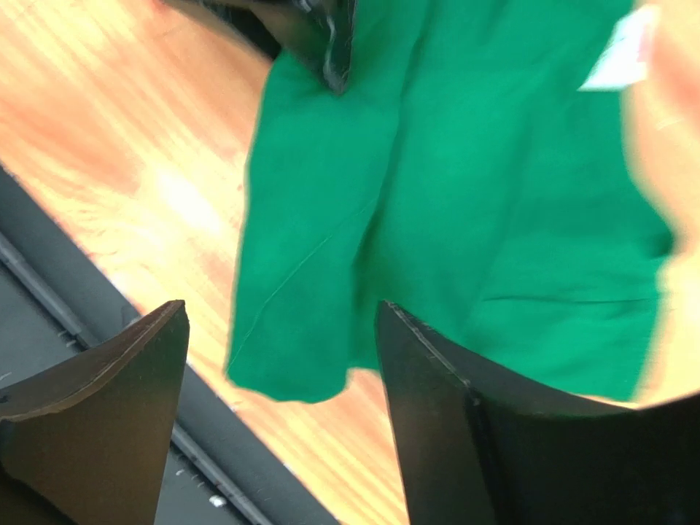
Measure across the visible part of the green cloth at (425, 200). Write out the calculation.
Real size: about 19.3 cm
Opposite edges: (248, 200), (644, 200)
Size in pixels = 644 - 248 = 396 px
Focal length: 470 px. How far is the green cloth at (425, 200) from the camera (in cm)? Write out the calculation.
Distance from the camera = focal length * real size / size in pixels = 470 * 19.3 / 396 = 22.9 cm
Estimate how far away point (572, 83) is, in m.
0.224
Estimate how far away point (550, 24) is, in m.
0.222
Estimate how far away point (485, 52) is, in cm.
22.5
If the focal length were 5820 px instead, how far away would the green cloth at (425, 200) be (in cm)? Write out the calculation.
Distance from the camera = focal length * real size / size in pixels = 5820 * 19.3 / 396 = 283.7 cm
